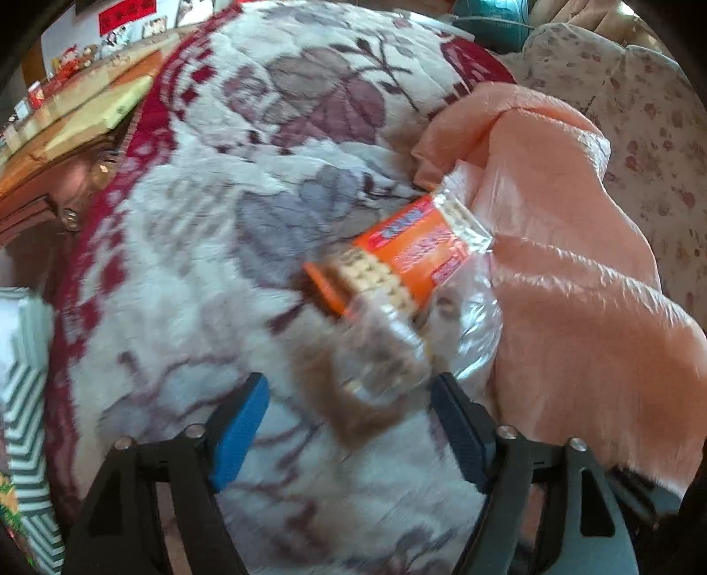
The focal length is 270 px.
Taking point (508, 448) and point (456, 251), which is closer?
point (508, 448)

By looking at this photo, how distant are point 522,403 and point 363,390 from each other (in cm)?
11.5

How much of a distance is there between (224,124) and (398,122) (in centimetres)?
18.1

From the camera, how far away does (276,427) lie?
0.395ft

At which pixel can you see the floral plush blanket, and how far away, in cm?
(199, 265), 14.5 cm

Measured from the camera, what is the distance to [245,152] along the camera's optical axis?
0.201 metres

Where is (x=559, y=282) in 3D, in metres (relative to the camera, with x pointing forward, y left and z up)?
(0.125, -0.124, 0.013)

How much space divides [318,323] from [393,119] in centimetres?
23.0

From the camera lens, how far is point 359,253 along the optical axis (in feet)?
0.491

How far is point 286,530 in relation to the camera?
0.092 metres

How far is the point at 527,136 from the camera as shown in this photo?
160 millimetres

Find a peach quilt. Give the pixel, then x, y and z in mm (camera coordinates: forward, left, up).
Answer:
[574,274], at (119, -133, 18)

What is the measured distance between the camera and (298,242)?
0.548ft

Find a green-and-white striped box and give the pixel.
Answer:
(26,398)

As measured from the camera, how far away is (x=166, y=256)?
14.2 centimetres

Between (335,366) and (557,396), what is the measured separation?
0.486 feet

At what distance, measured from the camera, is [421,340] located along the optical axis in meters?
0.115

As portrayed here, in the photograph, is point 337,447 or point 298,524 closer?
point 298,524

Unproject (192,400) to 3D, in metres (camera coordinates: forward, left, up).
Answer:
(0.116, 0.080, -0.048)

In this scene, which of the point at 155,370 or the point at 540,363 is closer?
the point at 155,370
